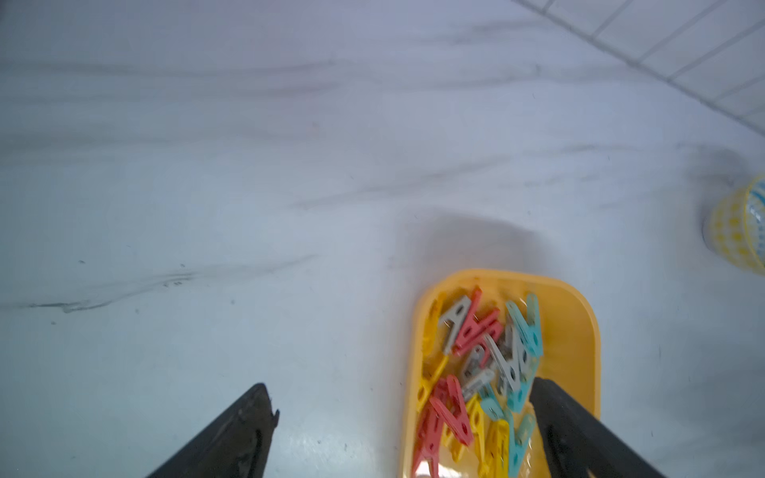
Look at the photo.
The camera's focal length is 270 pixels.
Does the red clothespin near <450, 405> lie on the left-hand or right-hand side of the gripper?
Right.

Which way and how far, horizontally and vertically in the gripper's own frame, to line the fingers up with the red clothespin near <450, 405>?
0.052 m to the right / 0.142 m down.

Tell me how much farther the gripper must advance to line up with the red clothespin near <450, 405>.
0.087 m.

